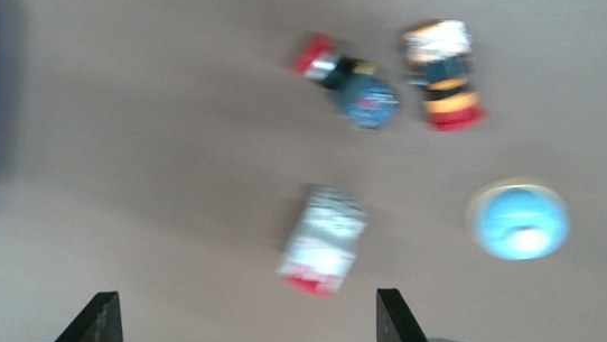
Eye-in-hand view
does the gripper need to shift right to line up with the orange-striped button at pixel (442, 75)
Answer: yes
would 14 centimeters of forward travel leave the gripper short of the red push button at pixel (347, 85)
Answer: yes
Q: lateral offset of the red push button at pixel (347, 85) from the end effector's fingertips. No need to be exact. Reply in plain English.
Answer: The horizontal offset in the image from the tool tip to the red push button at pixel (347, 85) is 7 centimeters to the right.
Estimate the left/right move needed to align the gripper with the white breaker. No need to be exact. Reply in plain English.
Answer: The horizontal offset in the image from the tool tip to the white breaker is 5 centimeters to the right.
